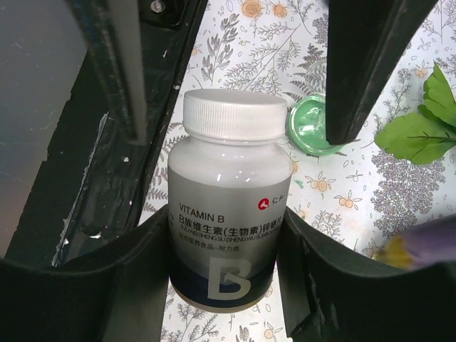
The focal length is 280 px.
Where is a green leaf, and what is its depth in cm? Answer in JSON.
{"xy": [414, 138], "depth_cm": 33.3}
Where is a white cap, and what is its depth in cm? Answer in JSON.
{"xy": [225, 114], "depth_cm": 9.1}
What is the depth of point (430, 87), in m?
0.32
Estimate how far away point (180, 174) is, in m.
0.10
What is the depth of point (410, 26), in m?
0.08
